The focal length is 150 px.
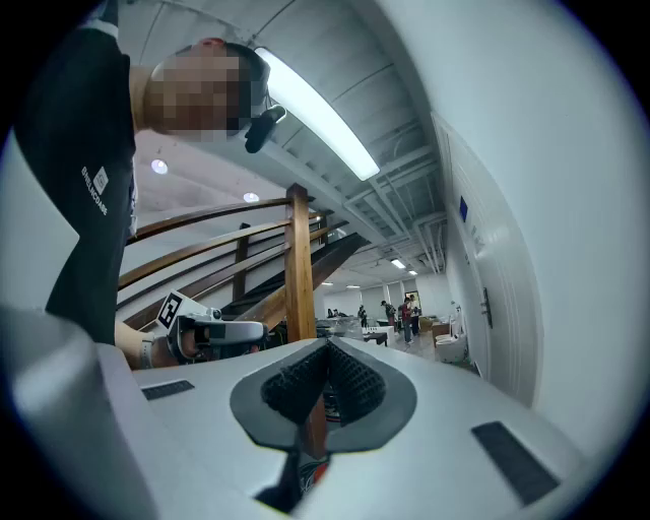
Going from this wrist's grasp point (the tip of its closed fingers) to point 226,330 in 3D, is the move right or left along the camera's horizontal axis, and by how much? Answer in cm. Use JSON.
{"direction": "left", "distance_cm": 12.6}

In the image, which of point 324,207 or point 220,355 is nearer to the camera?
point 220,355

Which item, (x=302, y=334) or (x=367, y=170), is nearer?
(x=302, y=334)

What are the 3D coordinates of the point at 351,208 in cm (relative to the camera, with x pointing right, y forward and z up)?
(31.9, 205.2, 74.3)

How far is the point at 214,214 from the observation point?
830 mm

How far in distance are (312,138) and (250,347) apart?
5.626 ft

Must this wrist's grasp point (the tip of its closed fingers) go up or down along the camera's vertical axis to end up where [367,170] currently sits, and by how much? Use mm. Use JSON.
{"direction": "up", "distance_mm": 897}

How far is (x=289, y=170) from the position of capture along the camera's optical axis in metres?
1.317

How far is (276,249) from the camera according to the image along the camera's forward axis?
1120 mm

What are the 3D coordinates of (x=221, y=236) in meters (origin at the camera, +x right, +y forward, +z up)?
(-0.651, 0.821, 0.160)

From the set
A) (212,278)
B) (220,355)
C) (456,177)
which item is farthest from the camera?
(456,177)

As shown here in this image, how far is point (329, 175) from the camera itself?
173.0 cm

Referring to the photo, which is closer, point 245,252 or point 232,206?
point 232,206

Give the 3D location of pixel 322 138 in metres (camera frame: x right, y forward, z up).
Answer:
(-0.047, 0.945, 0.903)

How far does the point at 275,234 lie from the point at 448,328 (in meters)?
5.015

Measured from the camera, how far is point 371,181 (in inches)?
57.61

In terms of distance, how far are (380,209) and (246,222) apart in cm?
221.7

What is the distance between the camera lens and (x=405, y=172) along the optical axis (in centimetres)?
137.8

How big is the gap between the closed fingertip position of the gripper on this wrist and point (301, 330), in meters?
1.001

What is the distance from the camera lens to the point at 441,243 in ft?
9.882

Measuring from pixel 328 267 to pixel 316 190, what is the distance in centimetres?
87.2

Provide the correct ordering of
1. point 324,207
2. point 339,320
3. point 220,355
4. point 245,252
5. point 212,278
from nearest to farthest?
point 220,355
point 212,278
point 339,320
point 324,207
point 245,252

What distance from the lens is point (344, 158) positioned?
1138 millimetres

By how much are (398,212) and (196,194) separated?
3038 mm

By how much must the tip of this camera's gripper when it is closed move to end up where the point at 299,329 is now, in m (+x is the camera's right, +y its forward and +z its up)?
(-0.200, 0.906, -0.415)

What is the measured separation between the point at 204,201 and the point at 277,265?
1638 mm

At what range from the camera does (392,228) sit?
2.464 meters
